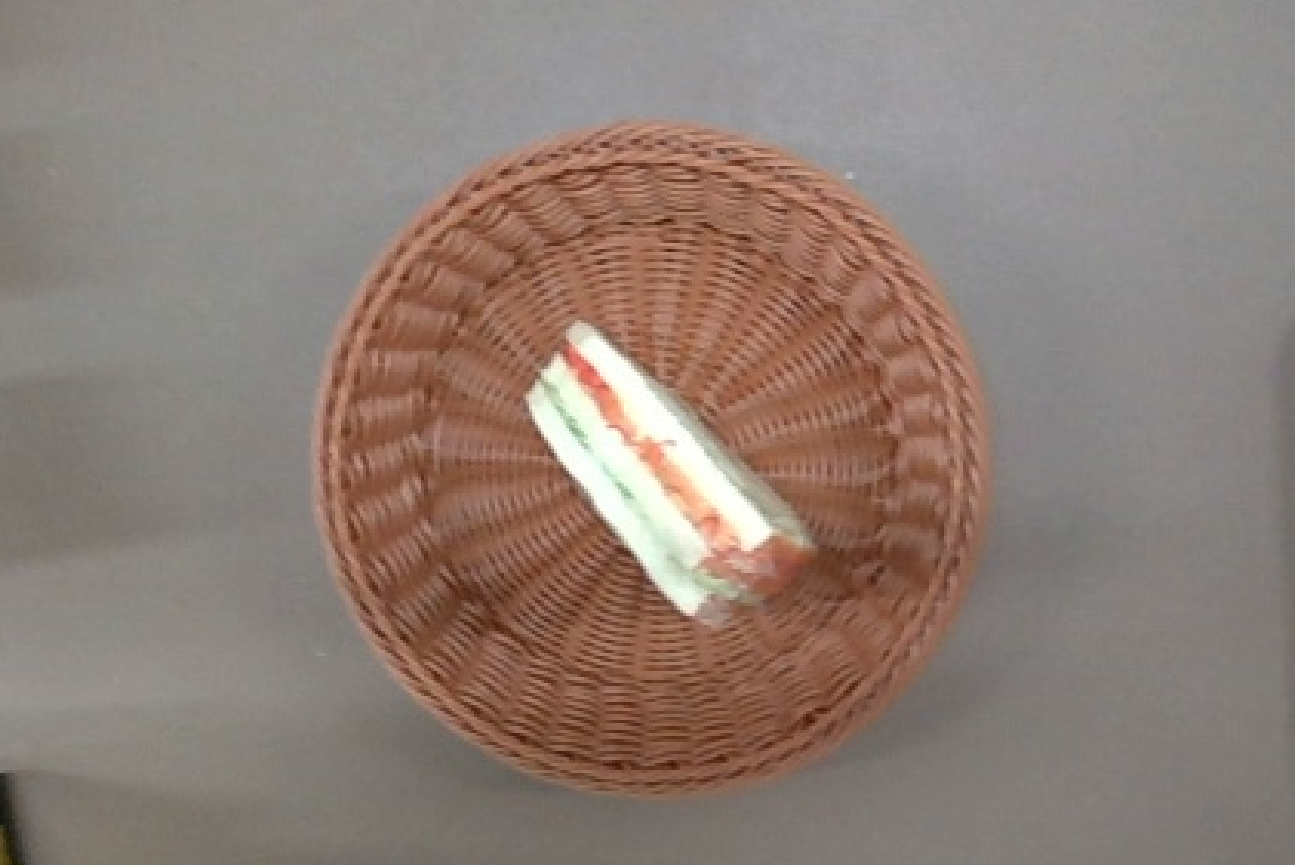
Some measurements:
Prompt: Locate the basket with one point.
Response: <407, 558>

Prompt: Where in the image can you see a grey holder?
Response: no grey holder in this image

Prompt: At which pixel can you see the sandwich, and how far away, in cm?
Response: <665, 478>, 47 centimetres

